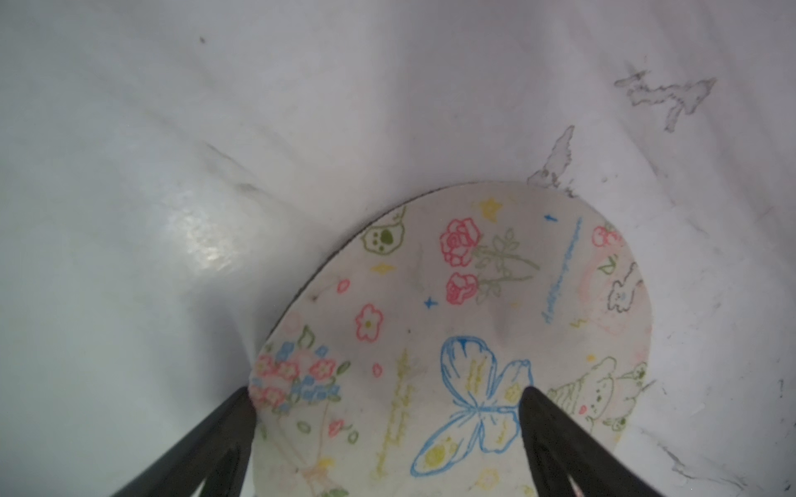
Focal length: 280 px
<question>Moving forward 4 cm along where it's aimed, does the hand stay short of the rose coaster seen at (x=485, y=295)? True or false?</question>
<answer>False.</answer>
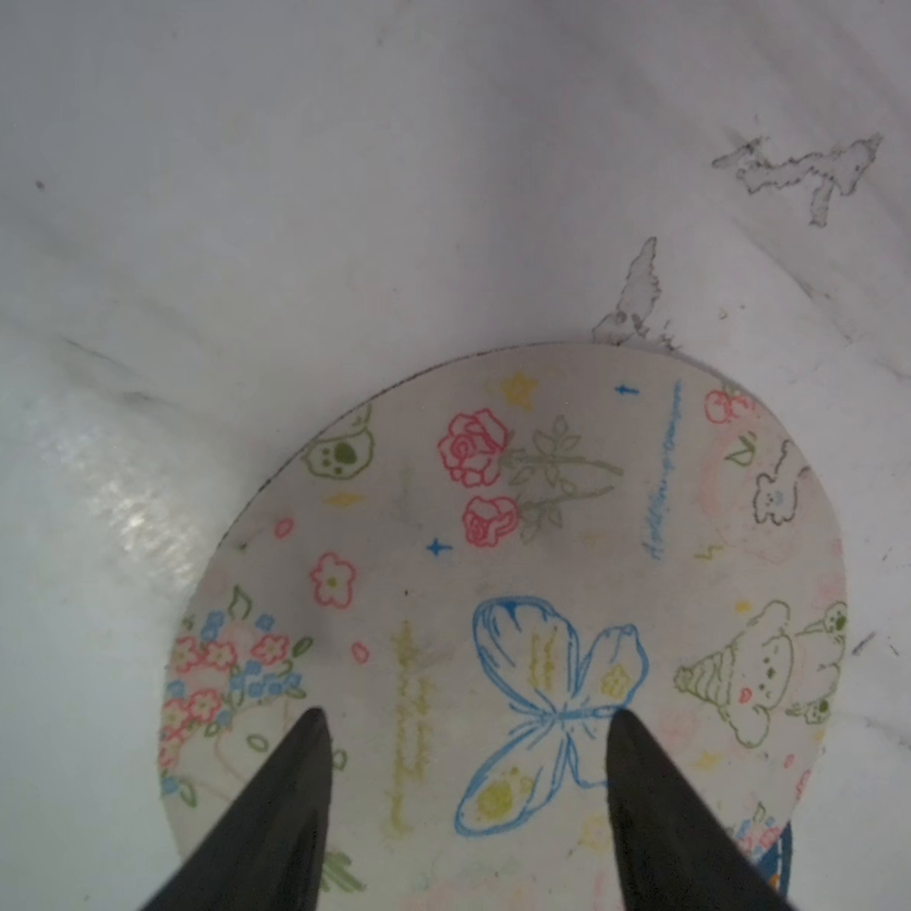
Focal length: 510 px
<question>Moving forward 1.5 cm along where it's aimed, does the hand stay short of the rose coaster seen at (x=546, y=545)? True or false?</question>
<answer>True.</answer>
